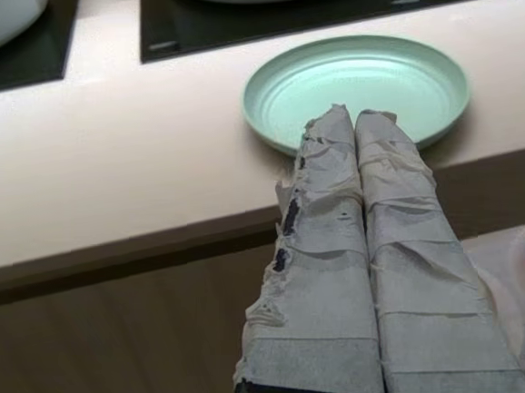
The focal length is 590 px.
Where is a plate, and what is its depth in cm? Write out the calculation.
Position in the image: (358, 82)
Edge pixels: (241, 101), (468, 86)
Apparent size = √((468 − 241)² + (101 − 86)²) = 227 px
Real size ≈ 20.2 cm
Depth = focal length × real size ÷ apparent size = 590 × 20.2 ÷ 227 = 52.5 cm
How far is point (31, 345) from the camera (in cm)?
47.4
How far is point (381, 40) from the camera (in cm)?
59.2
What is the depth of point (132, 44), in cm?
69.8
